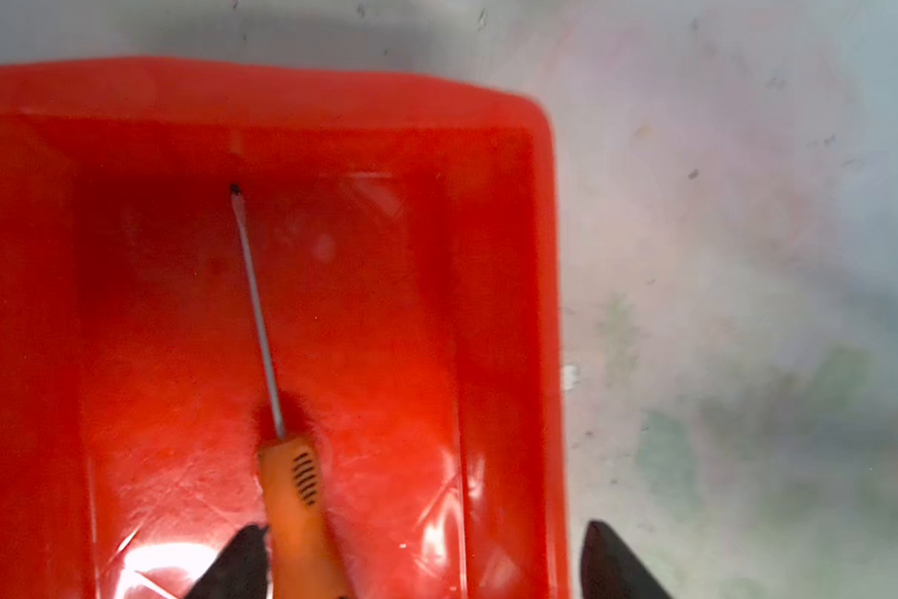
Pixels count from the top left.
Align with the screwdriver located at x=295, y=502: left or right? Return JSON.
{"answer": "left"}
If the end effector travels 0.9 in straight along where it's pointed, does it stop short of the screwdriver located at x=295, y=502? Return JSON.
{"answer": true}
